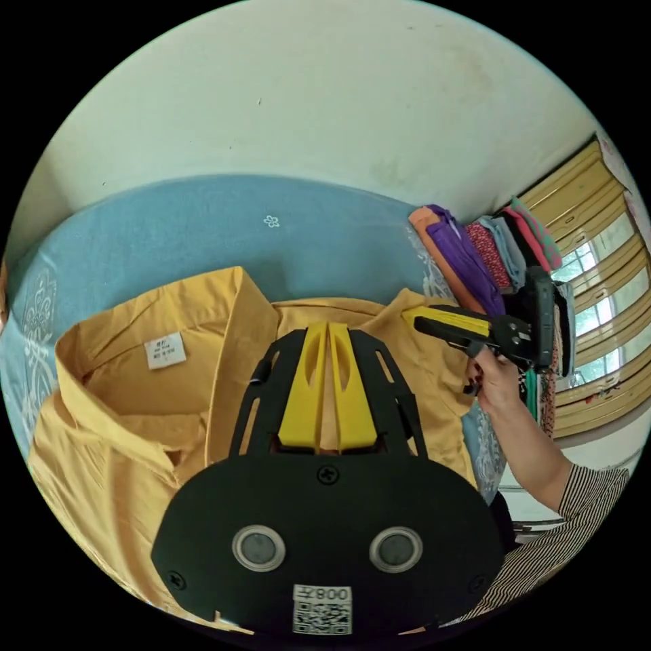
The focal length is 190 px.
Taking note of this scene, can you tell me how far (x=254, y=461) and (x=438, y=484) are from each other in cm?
5.8

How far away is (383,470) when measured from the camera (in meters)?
0.047

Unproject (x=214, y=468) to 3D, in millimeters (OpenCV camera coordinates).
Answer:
(-36, 44, 45)

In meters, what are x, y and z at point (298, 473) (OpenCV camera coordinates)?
(-0.008, 0.042, 0.047)

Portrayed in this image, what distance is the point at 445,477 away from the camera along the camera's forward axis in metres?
0.043

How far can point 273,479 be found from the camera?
4.5 centimetres

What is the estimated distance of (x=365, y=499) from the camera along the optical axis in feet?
0.133

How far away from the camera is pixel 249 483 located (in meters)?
0.043

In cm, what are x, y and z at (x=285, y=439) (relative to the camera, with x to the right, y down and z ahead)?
(-1.5, 3.9, 6.2)

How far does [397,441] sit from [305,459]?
3.4 centimetres

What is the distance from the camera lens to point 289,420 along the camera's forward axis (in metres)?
0.068

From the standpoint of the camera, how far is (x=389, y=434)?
6.2 cm

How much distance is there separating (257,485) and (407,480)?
0.146ft

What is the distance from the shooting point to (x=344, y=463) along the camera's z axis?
0.050 metres

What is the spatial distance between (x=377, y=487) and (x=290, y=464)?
0.027 meters

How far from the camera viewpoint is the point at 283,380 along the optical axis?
83 millimetres
